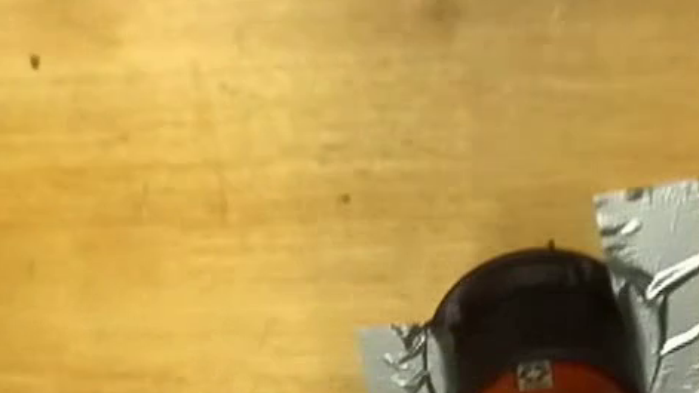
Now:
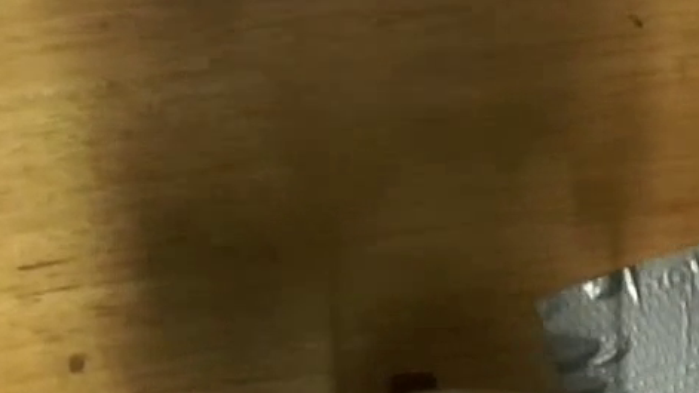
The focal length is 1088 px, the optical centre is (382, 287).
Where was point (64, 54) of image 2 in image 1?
[360, 41]
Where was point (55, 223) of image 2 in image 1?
[344, 126]
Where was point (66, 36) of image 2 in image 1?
[363, 33]
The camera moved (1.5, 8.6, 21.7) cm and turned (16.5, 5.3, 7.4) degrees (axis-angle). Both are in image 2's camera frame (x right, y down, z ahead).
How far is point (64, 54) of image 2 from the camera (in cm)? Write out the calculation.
In image 1: (360, 41)
Lens distortion: small
With the camera's turn undone = (360, 41) rotated by (-16.5, -5.3, -7.4) degrees = (249, 369)
Disparity in y = 369 - 54 = 315 px
Pixels from centre = 369 - 287 = 82 px
Depth = (focal length * move down - pixels from centre * move ahead) / disparity = (1088 * 8.6 - 82 * 21.7) / 315 = (9356.8 - 1779.4) / 315 = 7577.4 / 315 = 24.1 cm
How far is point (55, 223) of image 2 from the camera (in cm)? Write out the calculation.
In image 1: (344, 126)
Lens distortion: small
With the camera's turn undone = (344, 126) rotated by (-16.5, -5.3, -7.4) degrees = (242, 454)
Disparity in y = 454 - 223 = 231 px
Pixels from centre = 454 - 287 = 167 px
Depth = (focal length * move down - pixels from centre * move ahead) / disparity = (1088 * 8.6 - 167 * 21.7) / 231 = (9356.8 - 3623.9) / 231 = 5732.9 / 231 = 24.8 cm
